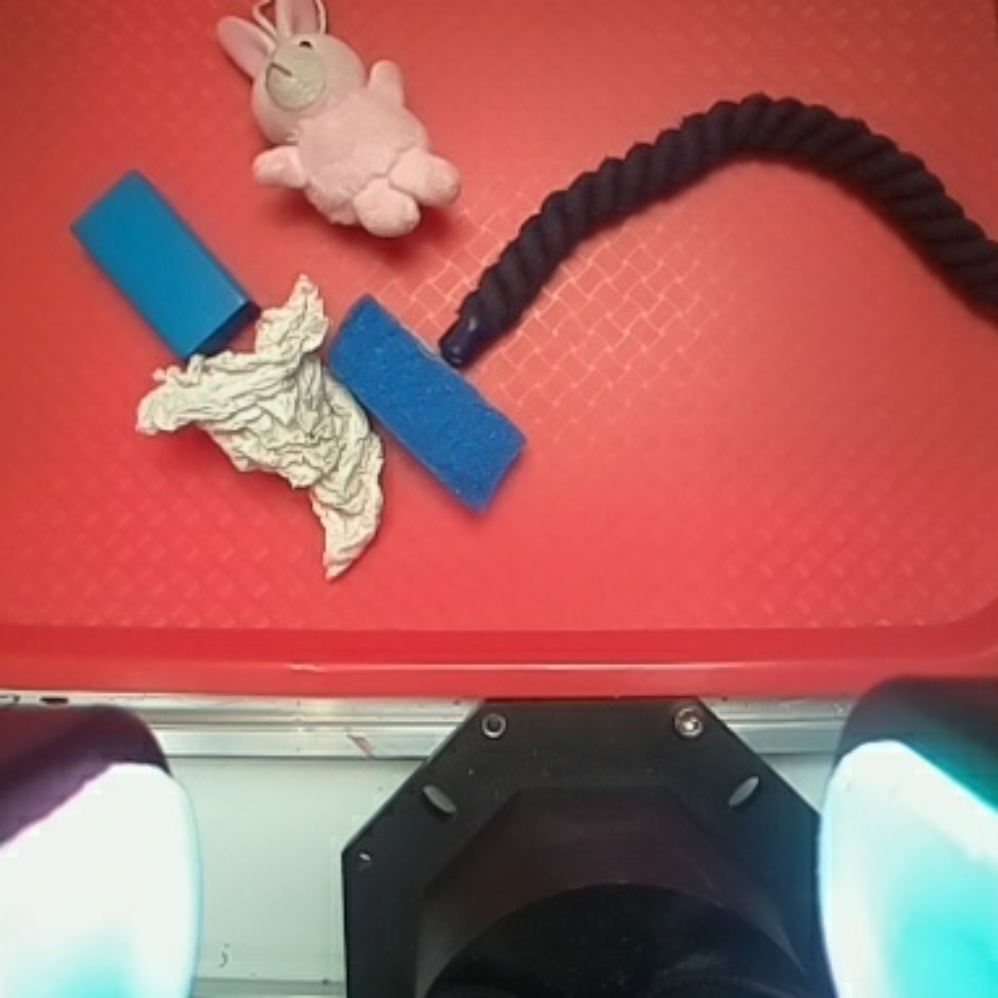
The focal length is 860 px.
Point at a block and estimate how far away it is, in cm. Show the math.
Pixel: (162, 264)
Edges: (129, 299), (200, 238)
Apparent span = sqrt((200 - 129)**2 + (299 - 238)**2) = 94 px
Real span ~ 3.2 cm
Depth = focal length * real span / apparent span = 860 * 3.2 / 94 = 29.3 cm
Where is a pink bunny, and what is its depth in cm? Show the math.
Pixel: (340, 113)
Edges: (252, 171), (397, 65)
Apparent span = sqrt((397 - 252)**2 + (171 - 65)**2) = 180 px
Real span ~ 5.9 cm
Depth = focal length * real span / apparent span = 860 * 5.9 / 180 = 28.2 cm
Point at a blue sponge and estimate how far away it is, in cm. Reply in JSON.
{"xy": [428, 397], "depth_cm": 27.8}
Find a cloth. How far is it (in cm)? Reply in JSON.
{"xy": [285, 415], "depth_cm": 26.3}
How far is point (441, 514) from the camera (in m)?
0.290
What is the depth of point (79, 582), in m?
0.294
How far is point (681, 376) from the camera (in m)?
0.291
